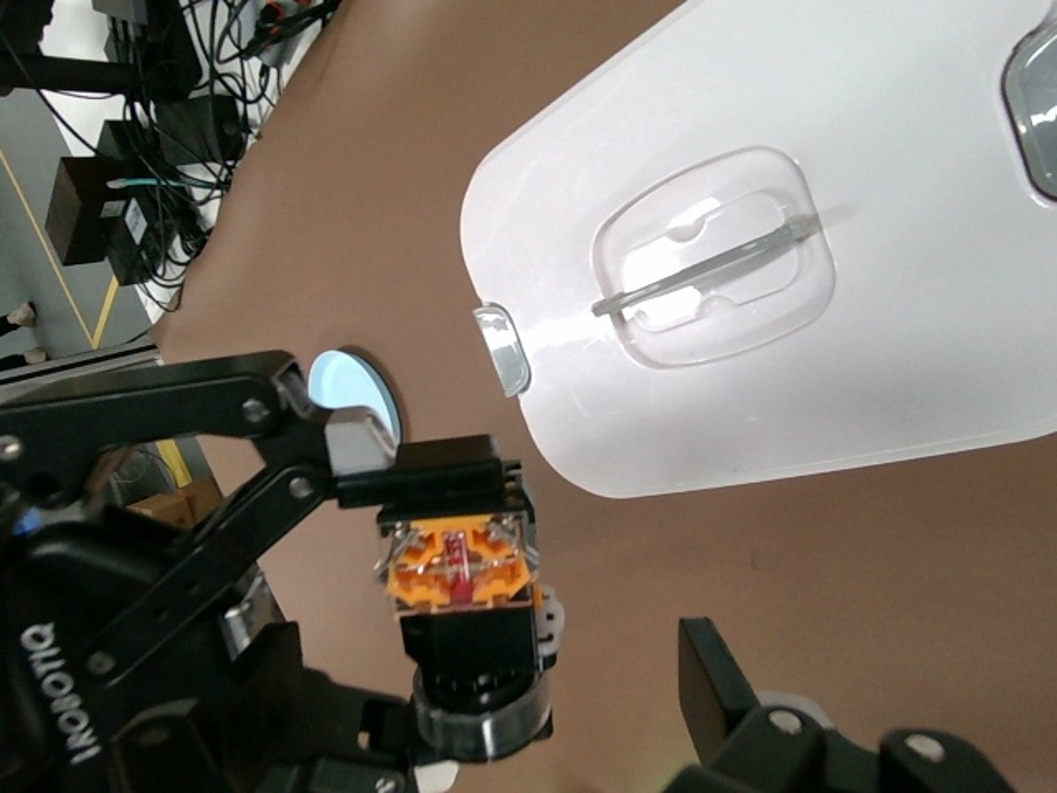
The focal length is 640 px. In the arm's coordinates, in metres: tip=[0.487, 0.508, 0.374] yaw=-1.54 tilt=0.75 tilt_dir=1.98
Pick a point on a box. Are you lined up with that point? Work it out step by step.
Box: at (859, 298)
Going straight down, the gripper lands at: (800, 390)
Offset right in the image ≈ 0.021 m
Offset up in the image ≈ 0.050 m
Image right, in the arm's axes = (cos(yaw), sin(yaw)) = (cos(-1.54), sin(-1.54)) = (0.031, -1.000)
Image up, in the arm's axes = (-sin(yaw), cos(yaw)) = (1.000, 0.031)
Move = offset right × image right + offset up × image up = 0.021 × (0.031, -1.000) + 0.050 × (1.000, 0.031) = (0.051, -0.019) m
New position = tip + move = (0.487, 0.508) + (0.051, -0.019) = (0.538, 0.489) m
Distance to move = √(0.051² + (-0.019)²) = 0.054 m
Lined up (within 0.02 m)? 0.054 ≥ 0.02, so no
